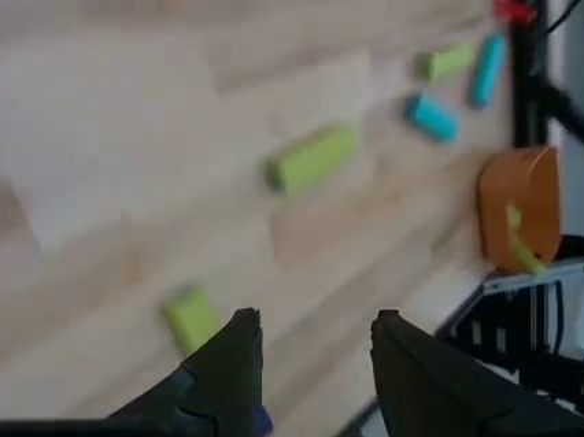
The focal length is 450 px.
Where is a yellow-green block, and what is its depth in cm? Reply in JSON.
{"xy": [193, 319], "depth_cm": 27.7}
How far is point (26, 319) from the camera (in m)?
0.225
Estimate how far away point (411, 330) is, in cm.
9.1
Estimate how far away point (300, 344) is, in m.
0.366
